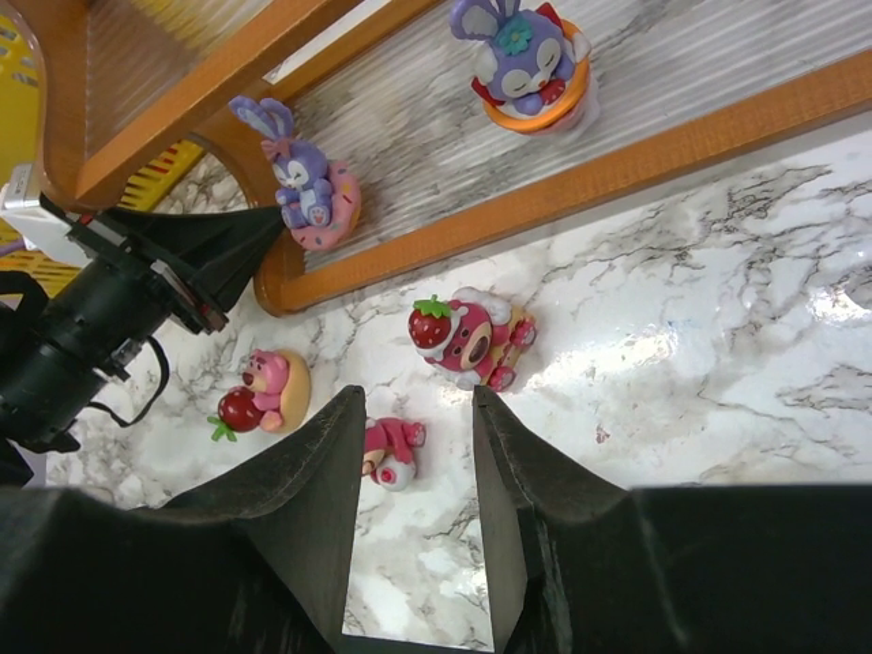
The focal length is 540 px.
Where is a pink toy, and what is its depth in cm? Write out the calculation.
Pixel: (391, 442)
Opposite edges: (389, 489), (397, 419)
Span in pixels = sqrt((397 - 389)^2 + (489 - 419)^2) = 70 px
Physical span ≈ 4.1 cm
Distance from the camera = focal length * physical span / span in pixels = 540 * 4.1 / 70 = 31.6 cm
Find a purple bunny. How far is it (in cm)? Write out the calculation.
Pixel: (525, 67)
Opposite edges: (475, 66), (562, 32)
Span in pixels = sqrt((562 - 475)^2 + (66 - 32)^2) = 93 px
Physical span ≈ 3.8 cm
Distance from the camera = focal length * physical span / span in pixels = 540 * 3.8 / 93 = 22.1 cm
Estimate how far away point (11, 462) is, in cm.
29.4
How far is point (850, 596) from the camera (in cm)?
3.0
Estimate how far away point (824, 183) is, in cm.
22.6
